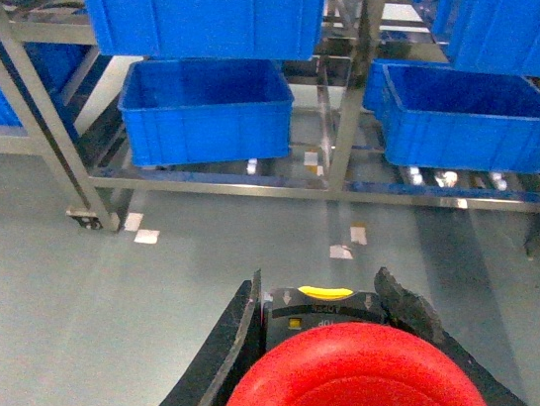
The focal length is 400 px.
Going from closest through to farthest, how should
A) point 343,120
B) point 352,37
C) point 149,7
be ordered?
point 149,7, point 352,37, point 343,120

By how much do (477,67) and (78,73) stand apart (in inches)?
38.93

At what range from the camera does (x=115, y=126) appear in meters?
1.22

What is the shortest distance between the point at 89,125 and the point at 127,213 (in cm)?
29.7

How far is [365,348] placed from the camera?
6.3cm

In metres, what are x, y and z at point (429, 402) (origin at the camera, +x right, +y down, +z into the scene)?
(0.025, 0.031, 0.062)

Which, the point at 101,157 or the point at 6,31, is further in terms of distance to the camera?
the point at 101,157

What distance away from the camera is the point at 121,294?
43.68 inches

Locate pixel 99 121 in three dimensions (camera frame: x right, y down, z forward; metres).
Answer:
(-0.479, -0.230, 1.137)

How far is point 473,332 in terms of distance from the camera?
1046 millimetres

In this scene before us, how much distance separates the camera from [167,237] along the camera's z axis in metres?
1.24

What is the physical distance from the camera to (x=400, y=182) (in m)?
1.38

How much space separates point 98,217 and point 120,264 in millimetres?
152

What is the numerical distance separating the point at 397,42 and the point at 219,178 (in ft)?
1.76

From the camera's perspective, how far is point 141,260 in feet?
3.88

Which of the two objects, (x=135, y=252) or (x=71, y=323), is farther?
(x=135, y=252)

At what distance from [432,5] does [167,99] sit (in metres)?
0.81

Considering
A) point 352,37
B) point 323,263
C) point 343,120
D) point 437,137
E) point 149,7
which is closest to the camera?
point 149,7

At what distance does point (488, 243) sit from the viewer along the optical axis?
1236mm

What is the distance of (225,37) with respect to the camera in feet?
1.87

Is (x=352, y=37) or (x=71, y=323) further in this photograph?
(x=71, y=323)

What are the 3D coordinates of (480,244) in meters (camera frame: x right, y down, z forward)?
(0.658, 0.129, 1.233)

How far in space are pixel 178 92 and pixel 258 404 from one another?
4.069 ft
